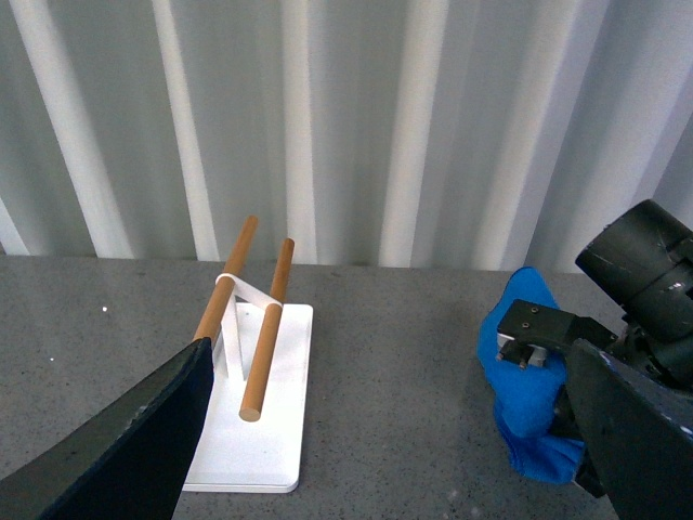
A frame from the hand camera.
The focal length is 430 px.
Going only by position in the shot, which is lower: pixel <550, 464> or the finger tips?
Pixel <550, 464>.

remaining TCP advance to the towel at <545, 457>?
11.8 cm.

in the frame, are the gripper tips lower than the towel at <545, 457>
No.

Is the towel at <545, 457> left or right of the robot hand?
Right.

